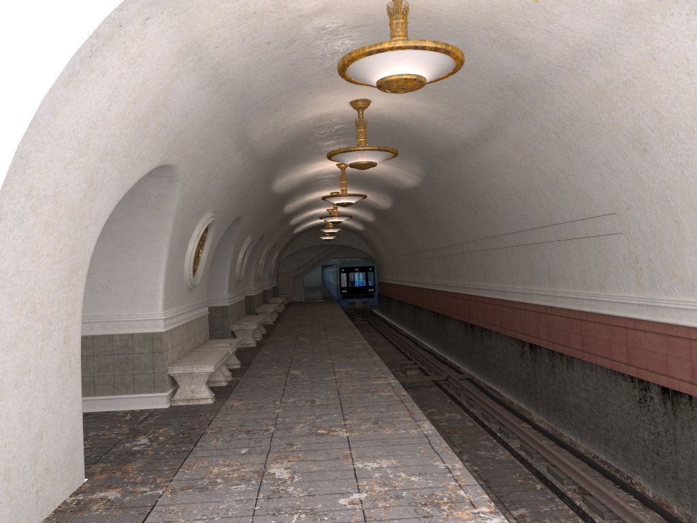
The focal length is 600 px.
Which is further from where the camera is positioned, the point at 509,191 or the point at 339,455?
the point at 509,191

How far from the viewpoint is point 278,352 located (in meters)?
12.7

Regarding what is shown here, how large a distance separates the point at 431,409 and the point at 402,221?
822cm

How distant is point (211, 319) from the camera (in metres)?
13.7

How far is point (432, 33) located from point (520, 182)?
3.53 m

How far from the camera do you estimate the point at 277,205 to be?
15.9 m

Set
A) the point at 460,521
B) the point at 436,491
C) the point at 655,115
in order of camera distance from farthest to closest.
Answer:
the point at 655,115
the point at 436,491
the point at 460,521

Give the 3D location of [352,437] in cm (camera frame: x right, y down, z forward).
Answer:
(4, 175, 599)

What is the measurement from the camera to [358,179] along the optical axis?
15481mm

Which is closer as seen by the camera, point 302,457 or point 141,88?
point 141,88

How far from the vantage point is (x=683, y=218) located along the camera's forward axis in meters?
5.69

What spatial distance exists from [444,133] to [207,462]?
609cm

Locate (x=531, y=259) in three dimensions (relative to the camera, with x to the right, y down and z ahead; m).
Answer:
(2.99, -0.03, 9.88)

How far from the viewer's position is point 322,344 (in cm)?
1377

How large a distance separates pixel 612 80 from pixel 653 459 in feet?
13.9

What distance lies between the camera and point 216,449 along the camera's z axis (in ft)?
18.9

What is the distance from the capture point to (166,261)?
25.5 ft

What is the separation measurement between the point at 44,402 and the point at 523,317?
814 centimetres

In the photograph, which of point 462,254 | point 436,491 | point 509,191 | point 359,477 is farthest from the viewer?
point 462,254

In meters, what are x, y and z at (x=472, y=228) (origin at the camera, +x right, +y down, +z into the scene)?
(2.58, -0.69, 12.54)

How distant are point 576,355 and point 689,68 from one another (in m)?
4.81

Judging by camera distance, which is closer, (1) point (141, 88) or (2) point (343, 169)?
(1) point (141, 88)

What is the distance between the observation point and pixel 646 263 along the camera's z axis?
6.50 metres
